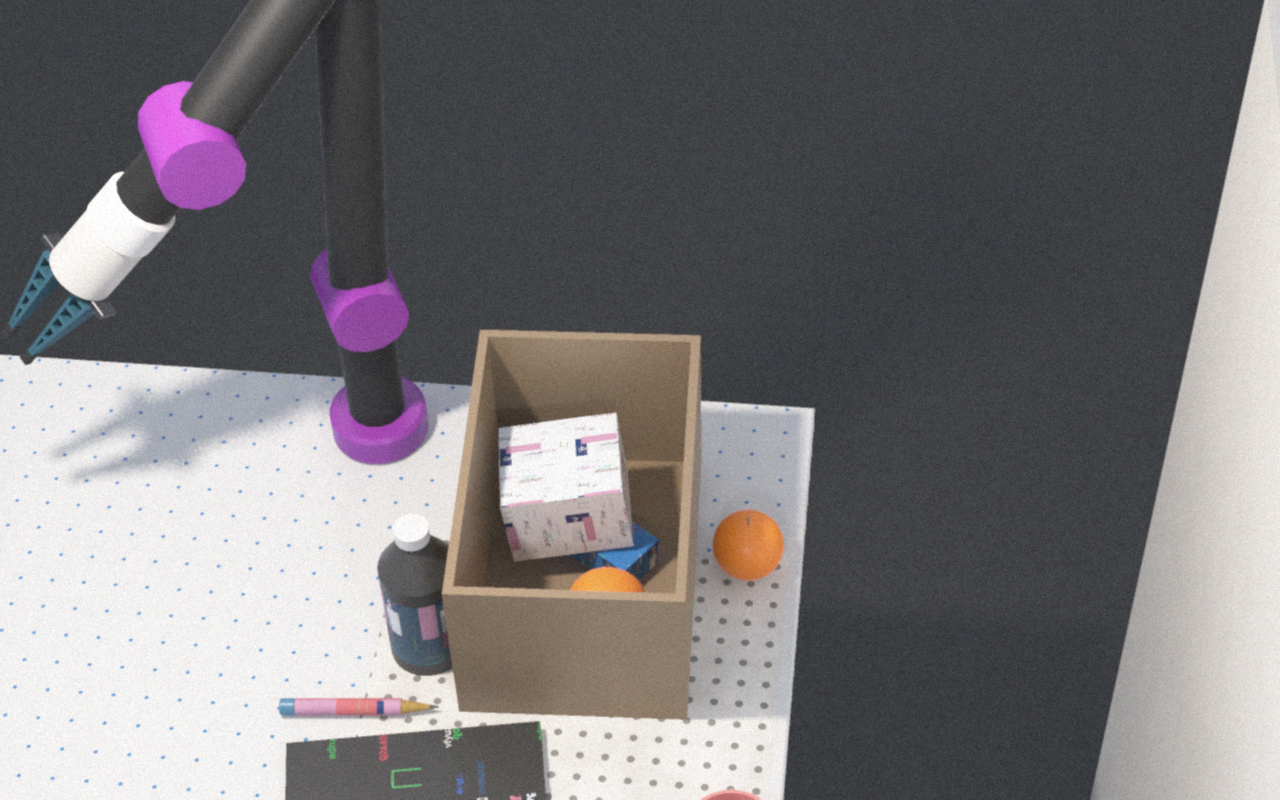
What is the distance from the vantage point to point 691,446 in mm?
2030

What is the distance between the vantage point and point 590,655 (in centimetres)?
198.2

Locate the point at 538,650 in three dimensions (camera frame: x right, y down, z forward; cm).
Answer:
(-8.6, 21.1, 198.1)

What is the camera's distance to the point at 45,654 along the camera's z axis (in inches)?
83.03

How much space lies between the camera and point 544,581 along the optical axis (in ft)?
7.041

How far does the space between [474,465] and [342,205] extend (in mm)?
253

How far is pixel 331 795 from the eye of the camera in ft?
6.520

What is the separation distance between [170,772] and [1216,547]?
906mm

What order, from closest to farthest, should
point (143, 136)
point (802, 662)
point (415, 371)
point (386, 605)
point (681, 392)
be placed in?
point (143, 136) < point (386, 605) < point (681, 392) < point (802, 662) < point (415, 371)

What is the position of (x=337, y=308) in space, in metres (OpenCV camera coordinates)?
(-0.270, -0.082, 2.098)

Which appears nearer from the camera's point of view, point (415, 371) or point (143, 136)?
point (143, 136)

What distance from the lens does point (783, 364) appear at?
3.256 meters

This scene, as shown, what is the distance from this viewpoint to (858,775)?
2.806 meters

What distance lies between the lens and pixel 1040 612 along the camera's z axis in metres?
2.961

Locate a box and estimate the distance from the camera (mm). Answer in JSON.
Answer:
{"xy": [564, 487], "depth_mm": 2078}

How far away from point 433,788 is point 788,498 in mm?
450

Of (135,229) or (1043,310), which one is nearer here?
(135,229)

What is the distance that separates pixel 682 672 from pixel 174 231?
5.604 feet
